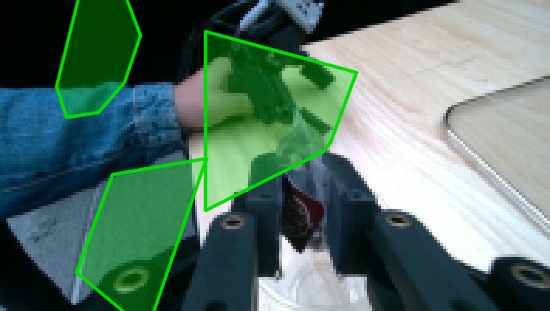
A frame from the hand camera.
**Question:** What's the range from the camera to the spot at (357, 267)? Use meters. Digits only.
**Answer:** 0.079

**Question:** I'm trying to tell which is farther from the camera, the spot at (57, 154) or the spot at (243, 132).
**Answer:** spot at (243, 132)

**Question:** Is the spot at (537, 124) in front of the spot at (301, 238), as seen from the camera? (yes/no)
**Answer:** No

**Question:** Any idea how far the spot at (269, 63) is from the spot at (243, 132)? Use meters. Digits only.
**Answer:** 0.092

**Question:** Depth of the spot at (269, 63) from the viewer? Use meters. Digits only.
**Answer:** 0.269

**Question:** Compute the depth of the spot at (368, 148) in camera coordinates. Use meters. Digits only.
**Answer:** 0.286

